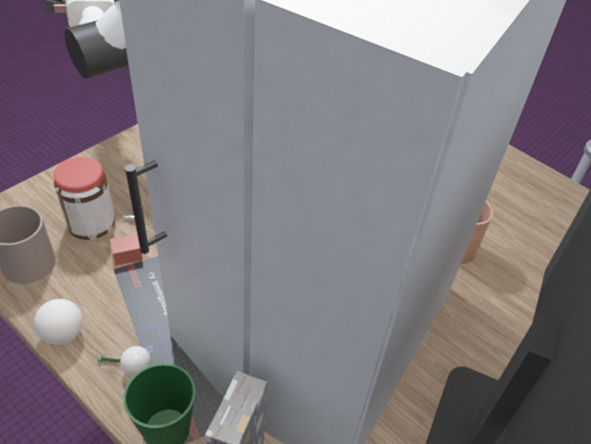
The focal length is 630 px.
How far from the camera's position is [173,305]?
889mm

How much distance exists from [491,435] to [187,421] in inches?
15.57

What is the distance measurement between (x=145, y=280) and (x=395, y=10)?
738 millimetres

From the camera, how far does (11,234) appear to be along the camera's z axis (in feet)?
3.44

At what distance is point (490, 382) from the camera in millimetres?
943

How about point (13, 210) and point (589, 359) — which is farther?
point (13, 210)

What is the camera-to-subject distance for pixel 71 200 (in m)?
1.02

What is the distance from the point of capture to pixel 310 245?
560 mm

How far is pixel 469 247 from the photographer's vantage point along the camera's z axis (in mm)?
1081

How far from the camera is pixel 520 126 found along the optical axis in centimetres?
261.6

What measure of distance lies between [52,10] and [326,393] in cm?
89.9

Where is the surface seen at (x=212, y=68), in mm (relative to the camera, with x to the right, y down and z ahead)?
(-65, -122, 499)

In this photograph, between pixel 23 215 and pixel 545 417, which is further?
pixel 23 215

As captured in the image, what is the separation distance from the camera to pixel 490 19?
0.43 metres

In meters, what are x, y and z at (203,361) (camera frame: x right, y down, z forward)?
(-0.132, 0.200, 0.904)

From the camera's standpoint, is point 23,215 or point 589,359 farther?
point 23,215

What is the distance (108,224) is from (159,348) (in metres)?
0.26
